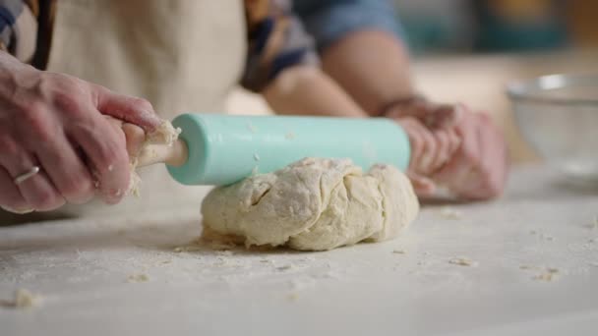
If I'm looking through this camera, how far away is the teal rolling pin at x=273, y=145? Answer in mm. 852 millimeters
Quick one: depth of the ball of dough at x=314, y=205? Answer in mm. 798 millimeters
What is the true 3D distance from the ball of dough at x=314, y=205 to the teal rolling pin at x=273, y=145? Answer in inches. 3.0 inches
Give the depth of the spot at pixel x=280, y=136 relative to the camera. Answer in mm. 859 millimeters
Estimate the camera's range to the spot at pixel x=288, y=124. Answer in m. 0.874 meters
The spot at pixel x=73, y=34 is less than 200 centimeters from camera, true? Yes
